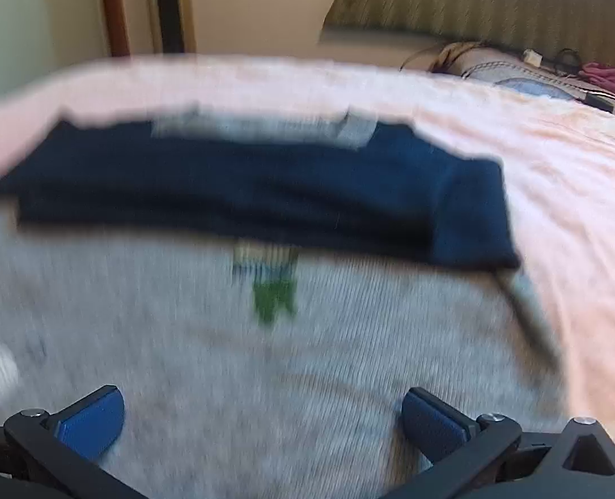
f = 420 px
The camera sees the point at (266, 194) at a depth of 23.5cm.
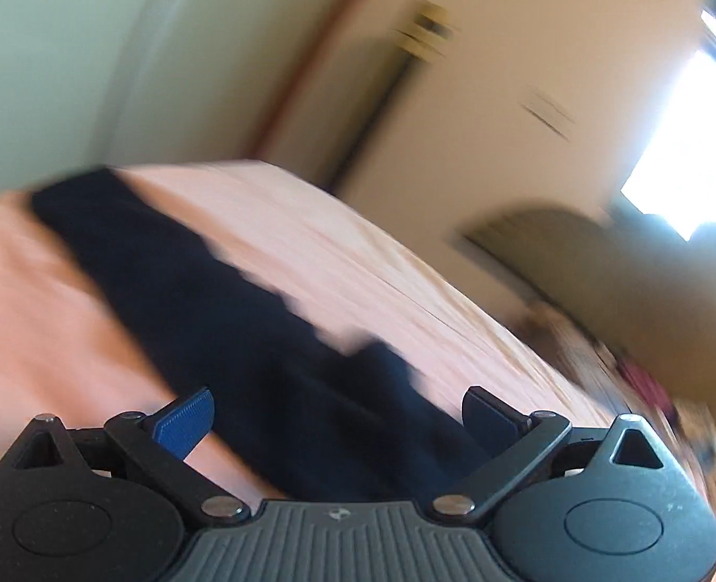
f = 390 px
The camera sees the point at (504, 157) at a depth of 113.7cm.
